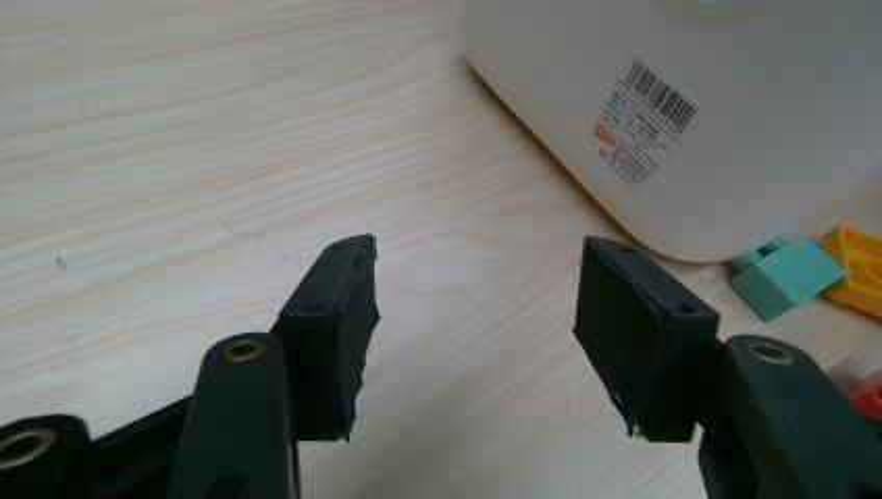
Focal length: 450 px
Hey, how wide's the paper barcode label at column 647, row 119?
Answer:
2.7 cm.
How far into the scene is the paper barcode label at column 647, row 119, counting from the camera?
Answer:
13.9 cm.
